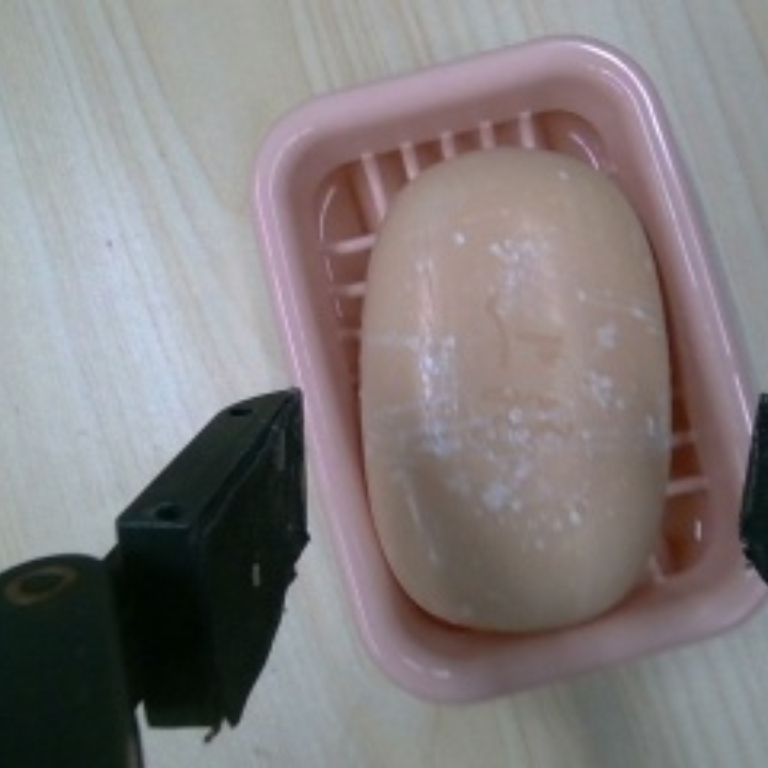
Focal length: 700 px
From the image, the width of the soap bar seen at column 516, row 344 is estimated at 5.4 cm.
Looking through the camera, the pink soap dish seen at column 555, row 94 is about 13.8 cm away.
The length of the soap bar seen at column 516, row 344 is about 8.7 cm.
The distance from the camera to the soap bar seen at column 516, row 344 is 11.9 cm.
